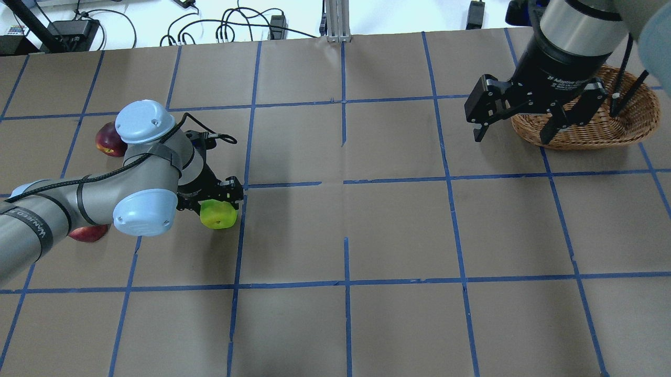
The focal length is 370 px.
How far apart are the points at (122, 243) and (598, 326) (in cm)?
103.6
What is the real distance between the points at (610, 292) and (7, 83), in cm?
166.5
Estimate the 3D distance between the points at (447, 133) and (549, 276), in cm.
39.6
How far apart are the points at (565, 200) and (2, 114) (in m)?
1.50
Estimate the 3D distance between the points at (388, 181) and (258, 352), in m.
0.47
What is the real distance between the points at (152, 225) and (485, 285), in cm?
64.4
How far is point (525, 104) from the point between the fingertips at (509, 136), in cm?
9.2
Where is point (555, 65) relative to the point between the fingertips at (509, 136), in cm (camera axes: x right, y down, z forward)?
-2.7, -5.0, -15.3
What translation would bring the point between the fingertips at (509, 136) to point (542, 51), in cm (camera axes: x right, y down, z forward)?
-3.6, -6.6, -14.6
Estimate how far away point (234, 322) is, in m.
0.76
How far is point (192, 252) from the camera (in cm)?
83.2
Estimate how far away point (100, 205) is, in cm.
49.8
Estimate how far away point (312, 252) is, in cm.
81.8
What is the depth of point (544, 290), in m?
0.76
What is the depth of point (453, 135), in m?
0.92
